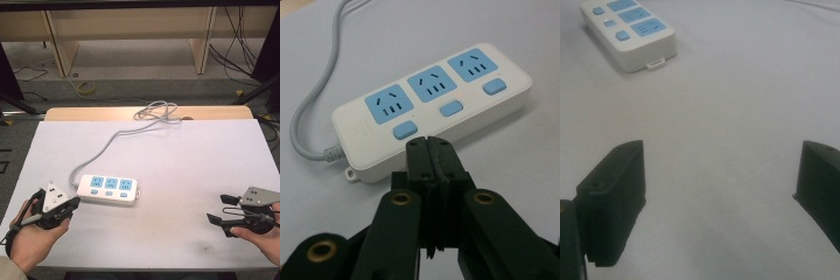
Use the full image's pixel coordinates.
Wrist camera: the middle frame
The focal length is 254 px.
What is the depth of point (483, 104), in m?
0.207
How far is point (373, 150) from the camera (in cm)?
19.7
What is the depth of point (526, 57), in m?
0.270
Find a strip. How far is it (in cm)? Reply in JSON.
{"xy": [433, 105], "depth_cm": 21.2}
